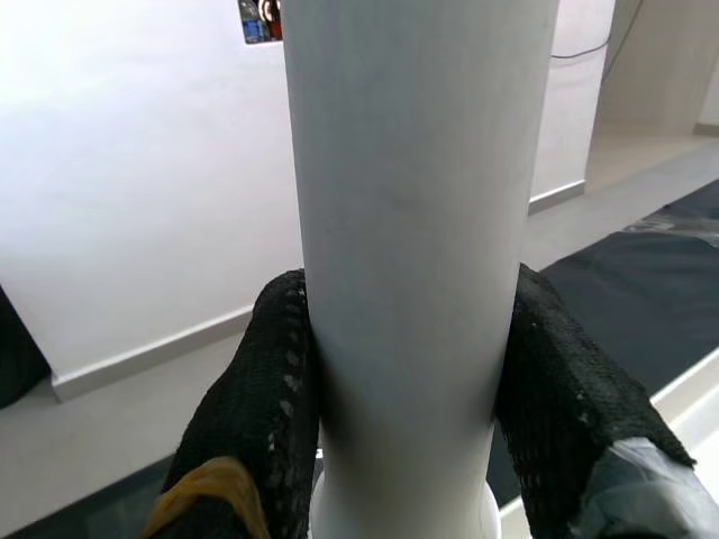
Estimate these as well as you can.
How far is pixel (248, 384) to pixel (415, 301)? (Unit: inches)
approx 1.0 inches
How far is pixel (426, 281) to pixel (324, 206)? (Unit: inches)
approx 0.7 inches
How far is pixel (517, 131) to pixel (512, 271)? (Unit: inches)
approx 0.8 inches
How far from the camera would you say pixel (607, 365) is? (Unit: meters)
It's 0.062 meters away.
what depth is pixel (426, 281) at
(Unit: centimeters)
It's 6.0 centimeters away.
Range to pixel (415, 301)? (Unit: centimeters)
The camera is 6.2 centimeters from pixel (415, 301).
